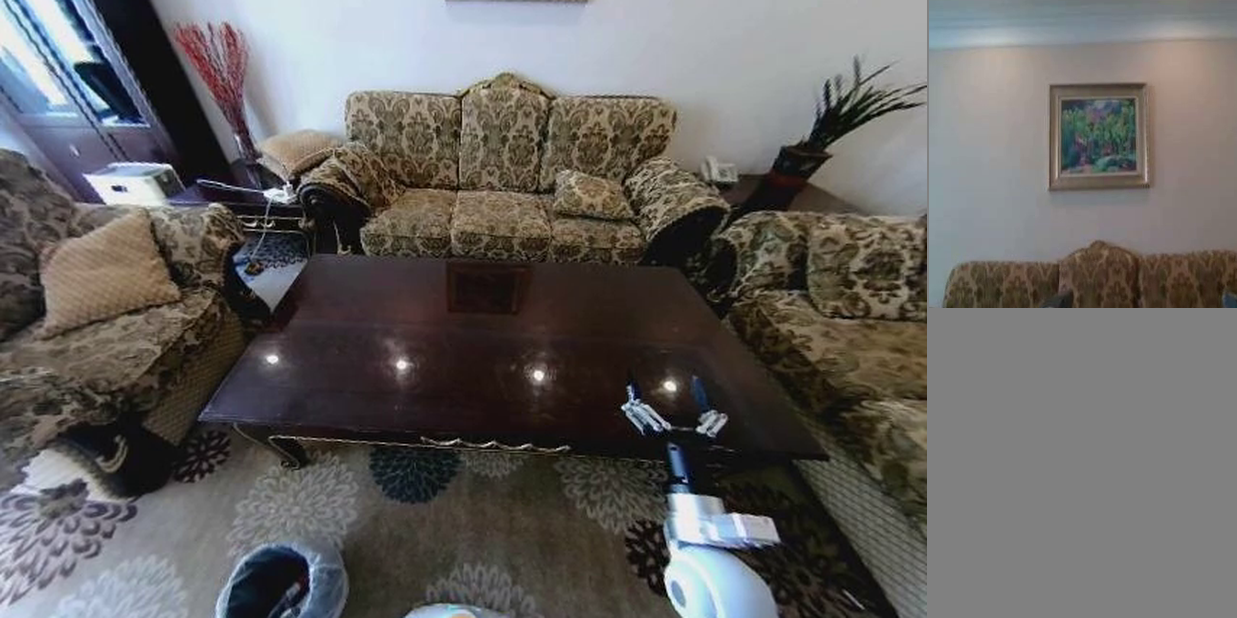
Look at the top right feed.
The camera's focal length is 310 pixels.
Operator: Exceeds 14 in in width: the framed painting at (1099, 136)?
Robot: Yep
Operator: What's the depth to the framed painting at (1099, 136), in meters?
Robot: Along the camera's viewing axis, the framed painting at (1099, 136) is 2.470 m out.
